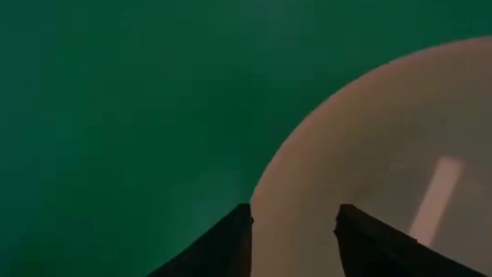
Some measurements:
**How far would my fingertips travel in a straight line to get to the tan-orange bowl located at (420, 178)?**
Around 0.076 m to the tan-orange bowl located at (420, 178).

